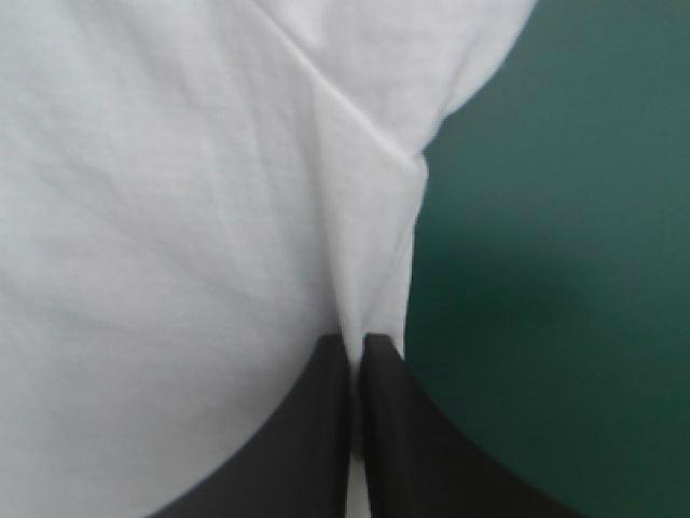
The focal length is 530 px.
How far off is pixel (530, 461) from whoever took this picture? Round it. 12 centimeters
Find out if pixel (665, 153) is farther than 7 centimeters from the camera Yes
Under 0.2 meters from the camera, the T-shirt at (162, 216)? Yes
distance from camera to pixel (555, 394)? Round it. 11 centimeters
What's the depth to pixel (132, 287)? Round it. 12 centimeters
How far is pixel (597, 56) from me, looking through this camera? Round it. 9 centimeters
